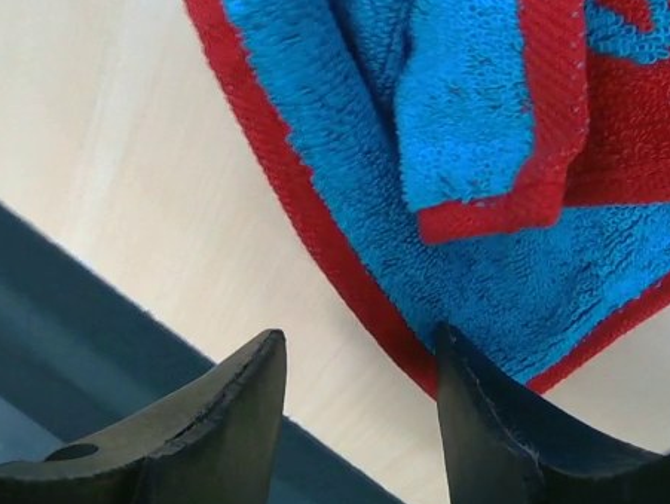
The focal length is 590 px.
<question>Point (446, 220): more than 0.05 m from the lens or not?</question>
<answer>yep</answer>
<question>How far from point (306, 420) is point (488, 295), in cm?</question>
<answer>10.2 cm</answer>
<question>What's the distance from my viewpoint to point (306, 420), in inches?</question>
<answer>8.3 in</answer>
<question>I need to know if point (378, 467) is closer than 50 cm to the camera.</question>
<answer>yep</answer>
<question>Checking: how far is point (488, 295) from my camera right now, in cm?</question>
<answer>13.4 cm</answer>
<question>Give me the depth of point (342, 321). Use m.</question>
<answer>0.177 m</answer>
